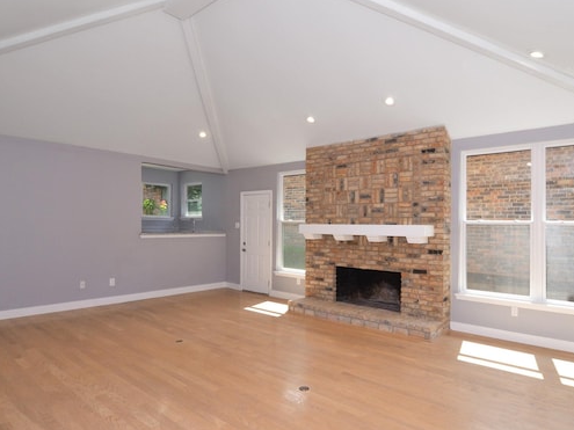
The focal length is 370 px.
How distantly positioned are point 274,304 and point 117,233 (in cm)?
286

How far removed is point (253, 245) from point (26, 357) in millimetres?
4009

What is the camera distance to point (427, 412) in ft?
8.54

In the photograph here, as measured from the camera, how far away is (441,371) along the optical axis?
10.9ft

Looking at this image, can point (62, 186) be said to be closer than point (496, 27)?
No

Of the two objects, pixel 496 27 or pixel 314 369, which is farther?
pixel 314 369

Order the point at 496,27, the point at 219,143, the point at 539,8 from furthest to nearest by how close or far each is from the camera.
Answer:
the point at 219,143 > the point at 496,27 > the point at 539,8

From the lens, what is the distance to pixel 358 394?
9.53 feet

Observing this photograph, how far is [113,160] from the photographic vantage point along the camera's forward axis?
20.8ft

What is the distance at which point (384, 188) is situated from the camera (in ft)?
16.6

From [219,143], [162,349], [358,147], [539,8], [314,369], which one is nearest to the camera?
[539,8]

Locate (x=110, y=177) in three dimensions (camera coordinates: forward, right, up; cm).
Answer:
(631, -287, 60)

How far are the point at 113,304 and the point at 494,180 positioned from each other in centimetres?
602

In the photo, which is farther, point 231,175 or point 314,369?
point 231,175

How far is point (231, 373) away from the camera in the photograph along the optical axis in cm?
338

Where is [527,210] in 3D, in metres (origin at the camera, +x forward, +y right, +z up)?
(4.16, 2.83, 0.05)

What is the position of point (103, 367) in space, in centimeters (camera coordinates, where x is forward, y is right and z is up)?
(356, -171, -144)

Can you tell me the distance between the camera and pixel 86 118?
18.0 ft

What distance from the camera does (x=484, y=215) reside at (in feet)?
14.7

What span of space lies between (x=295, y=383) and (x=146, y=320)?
2912mm

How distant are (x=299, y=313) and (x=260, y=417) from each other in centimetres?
295

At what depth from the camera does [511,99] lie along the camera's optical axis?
3756 millimetres

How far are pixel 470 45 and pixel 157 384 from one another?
3.99 metres
